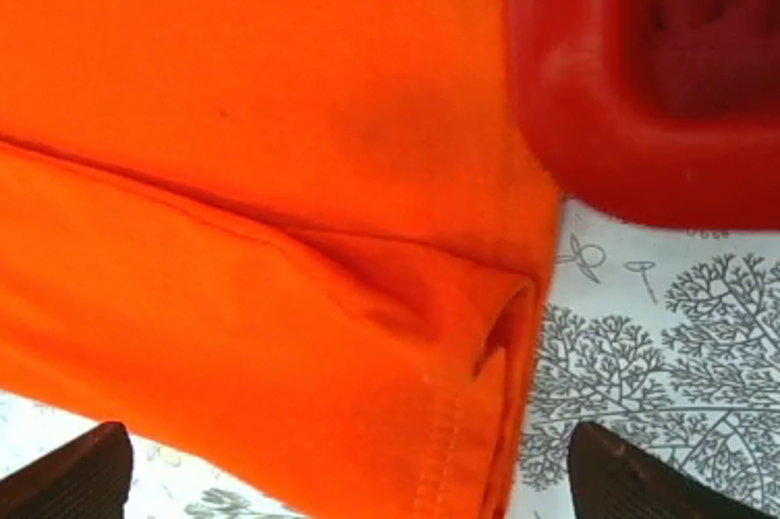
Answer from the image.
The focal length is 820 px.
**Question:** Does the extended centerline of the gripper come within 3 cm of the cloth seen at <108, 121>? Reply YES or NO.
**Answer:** NO.

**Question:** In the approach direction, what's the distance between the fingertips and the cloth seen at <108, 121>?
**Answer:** 4.1 in or so.

